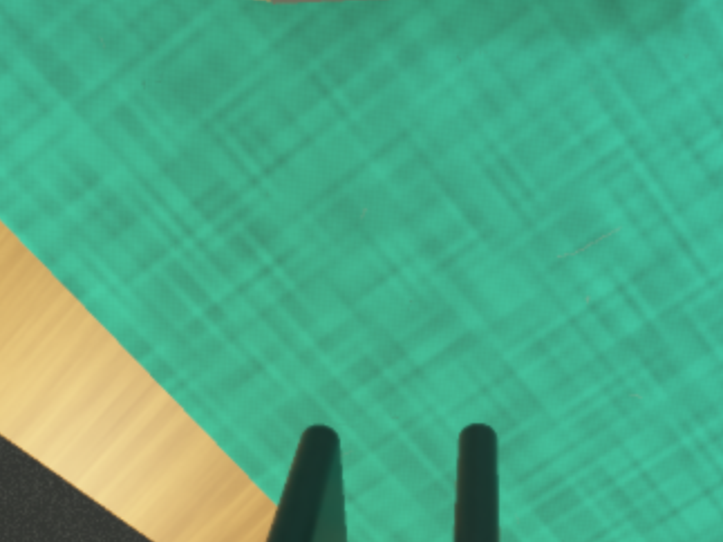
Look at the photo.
**How far is the surface at (352,234) from me, looking through this camera, in centimeters?**
26.4 cm.

**I'd like to know the distance between the surface at (395,139) and the surface at (119,137). In centimeters, please.**
7.4 cm.

**Given 20 cm, is the surface at (119,137) nearer the camera than that? True or false?**
False.

**I'm wondering how far the surface at (623,422) is from the surface at (352,234). In centimeters, please.**
9.9 cm.

**What's the z-distance of the surface at (719,377) from the camera, in centimeters?**
26.6 cm.

**I'd like the distance from the camera to the surface at (395,139). In centimeters, please.**
25.3 cm.

